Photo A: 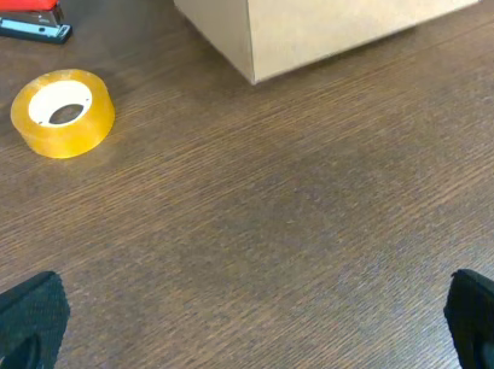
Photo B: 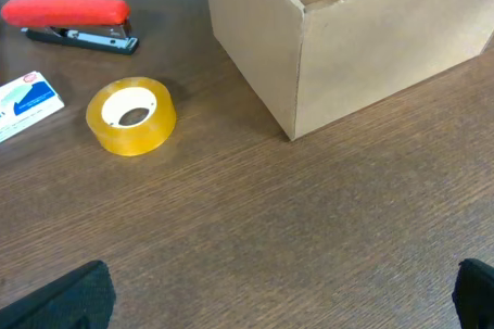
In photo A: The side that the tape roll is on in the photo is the left.
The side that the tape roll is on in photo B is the left.
